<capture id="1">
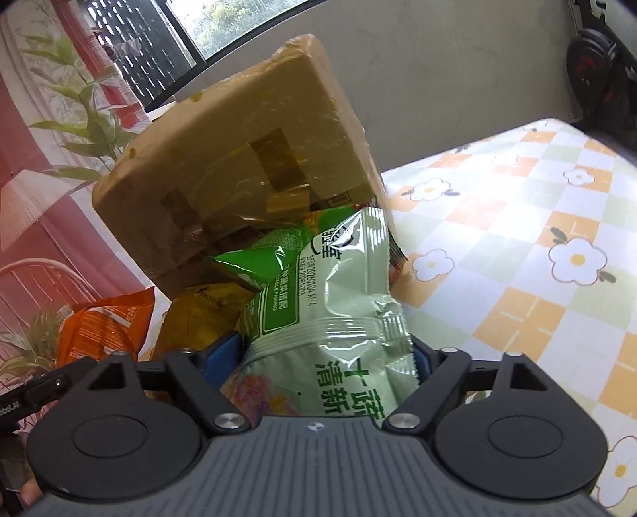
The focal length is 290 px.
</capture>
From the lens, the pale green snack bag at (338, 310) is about eleven centimetres away.
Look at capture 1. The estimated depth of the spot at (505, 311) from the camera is nineteen centimetres.
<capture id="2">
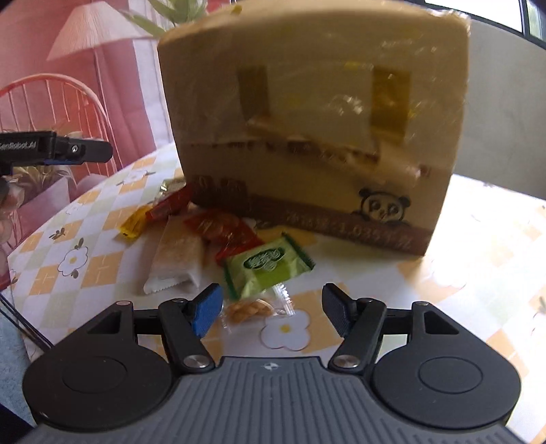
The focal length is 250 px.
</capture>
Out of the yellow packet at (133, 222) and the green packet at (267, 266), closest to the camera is the green packet.
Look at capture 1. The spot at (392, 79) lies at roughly one hundred seventeen centimetres from the camera.
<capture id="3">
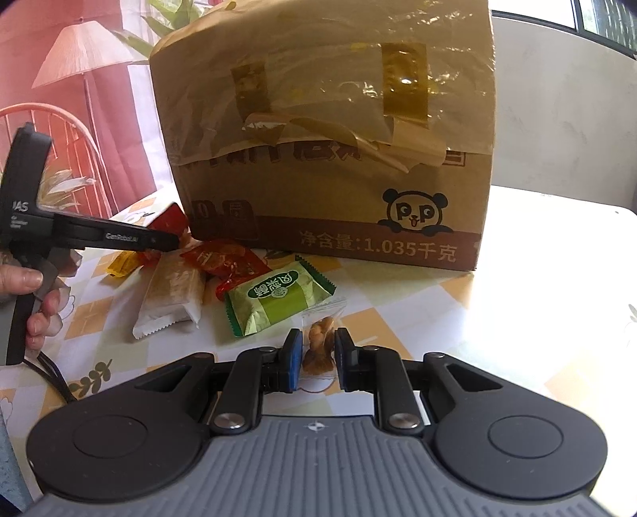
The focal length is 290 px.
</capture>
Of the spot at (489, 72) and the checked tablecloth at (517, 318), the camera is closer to the spot at (489, 72).
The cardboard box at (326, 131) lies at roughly nineteen centimetres from the camera.
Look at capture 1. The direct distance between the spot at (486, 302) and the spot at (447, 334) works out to four centimetres.
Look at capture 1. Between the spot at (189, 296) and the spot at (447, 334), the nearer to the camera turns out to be the spot at (447, 334).
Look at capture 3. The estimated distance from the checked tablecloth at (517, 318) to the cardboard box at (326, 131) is eighteen centimetres.
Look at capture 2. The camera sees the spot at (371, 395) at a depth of four centimetres.
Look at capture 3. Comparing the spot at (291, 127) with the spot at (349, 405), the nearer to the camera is the spot at (349, 405).
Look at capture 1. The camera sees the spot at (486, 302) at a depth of twenty centimetres.
